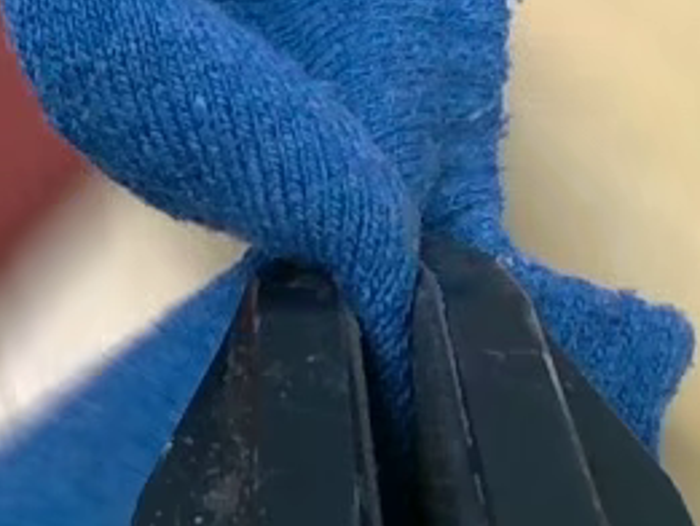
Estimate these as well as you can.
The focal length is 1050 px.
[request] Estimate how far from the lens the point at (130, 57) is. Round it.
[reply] about 8cm
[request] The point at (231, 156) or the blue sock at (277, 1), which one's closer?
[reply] the point at (231, 156)
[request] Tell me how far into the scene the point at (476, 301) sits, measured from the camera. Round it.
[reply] about 8cm
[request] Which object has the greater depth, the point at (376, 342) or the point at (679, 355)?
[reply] the point at (679, 355)
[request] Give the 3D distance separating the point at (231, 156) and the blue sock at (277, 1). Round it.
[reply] about 3cm
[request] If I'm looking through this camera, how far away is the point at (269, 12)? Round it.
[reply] about 10cm
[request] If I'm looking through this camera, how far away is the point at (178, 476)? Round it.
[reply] about 7cm
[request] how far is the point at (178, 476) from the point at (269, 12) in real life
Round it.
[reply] about 5cm
